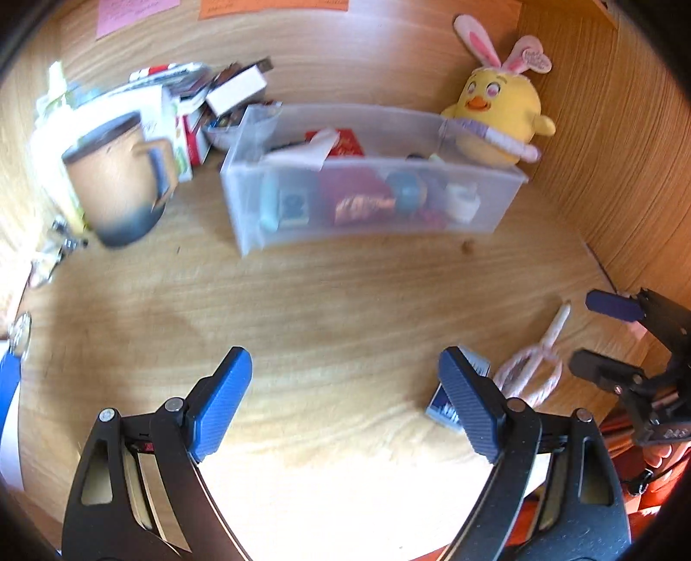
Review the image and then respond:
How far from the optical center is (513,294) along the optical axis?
7.80 inches

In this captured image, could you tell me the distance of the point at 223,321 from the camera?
16.1 cm

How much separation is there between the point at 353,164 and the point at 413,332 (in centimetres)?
11.6

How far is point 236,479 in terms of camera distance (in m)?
0.101

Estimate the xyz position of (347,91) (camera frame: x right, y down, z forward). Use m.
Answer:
(0.004, -0.291, 0.338)

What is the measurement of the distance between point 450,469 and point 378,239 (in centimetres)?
18.1

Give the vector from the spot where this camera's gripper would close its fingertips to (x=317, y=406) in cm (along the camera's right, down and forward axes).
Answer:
(-1.5, 3.5, 0.3)

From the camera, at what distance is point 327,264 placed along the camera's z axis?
0.659 feet

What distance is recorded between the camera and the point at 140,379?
0.125m

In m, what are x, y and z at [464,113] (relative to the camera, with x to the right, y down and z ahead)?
(0.181, -0.252, 0.316)

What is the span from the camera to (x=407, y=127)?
289 millimetres

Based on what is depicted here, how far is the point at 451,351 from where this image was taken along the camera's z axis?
104 millimetres

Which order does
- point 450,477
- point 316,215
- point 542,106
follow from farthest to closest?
point 542,106, point 316,215, point 450,477

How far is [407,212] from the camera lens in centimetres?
20.7

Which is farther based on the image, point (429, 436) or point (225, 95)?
point (225, 95)

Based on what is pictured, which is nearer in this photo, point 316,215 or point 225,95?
point 316,215

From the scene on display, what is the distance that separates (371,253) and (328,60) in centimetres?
31.4

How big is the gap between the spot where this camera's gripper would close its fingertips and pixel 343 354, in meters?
0.027

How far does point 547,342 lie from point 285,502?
0.205m

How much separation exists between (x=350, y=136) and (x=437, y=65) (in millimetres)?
259

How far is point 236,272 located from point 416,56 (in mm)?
418

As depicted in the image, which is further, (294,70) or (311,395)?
(294,70)

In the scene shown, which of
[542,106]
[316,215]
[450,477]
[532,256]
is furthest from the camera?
[542,106]

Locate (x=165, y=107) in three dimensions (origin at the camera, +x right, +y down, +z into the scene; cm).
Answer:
(-18.0, -17.2, 17.7)

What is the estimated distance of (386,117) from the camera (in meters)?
0.274

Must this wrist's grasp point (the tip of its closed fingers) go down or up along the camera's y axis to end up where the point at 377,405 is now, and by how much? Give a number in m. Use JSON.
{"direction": "down", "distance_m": 0.036}

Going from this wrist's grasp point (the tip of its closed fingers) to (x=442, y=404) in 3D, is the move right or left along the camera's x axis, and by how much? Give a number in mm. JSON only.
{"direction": "right", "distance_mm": 55}
